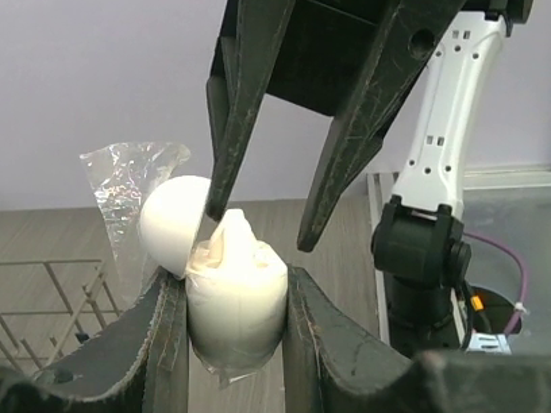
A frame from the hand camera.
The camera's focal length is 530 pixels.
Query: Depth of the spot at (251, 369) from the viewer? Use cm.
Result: 12.6
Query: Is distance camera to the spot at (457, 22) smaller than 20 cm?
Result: Nope.
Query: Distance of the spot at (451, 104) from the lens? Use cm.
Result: 49.2
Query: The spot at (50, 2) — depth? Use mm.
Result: 740
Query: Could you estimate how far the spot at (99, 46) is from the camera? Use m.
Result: 0.769
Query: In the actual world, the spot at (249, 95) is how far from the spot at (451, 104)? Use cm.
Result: 36.3
